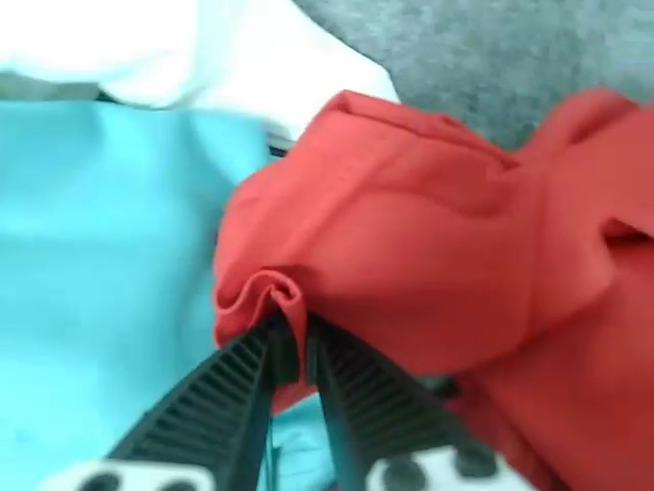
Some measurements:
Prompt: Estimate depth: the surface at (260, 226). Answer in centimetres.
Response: 12.1 cm

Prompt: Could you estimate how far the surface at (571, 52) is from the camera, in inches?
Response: 6.0 in

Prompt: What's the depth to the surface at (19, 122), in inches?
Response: 4.4 in

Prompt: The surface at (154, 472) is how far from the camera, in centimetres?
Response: 7.1 cm

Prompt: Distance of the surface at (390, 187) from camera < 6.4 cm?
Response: nope

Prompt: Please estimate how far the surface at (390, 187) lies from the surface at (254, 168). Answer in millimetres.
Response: 38 mm

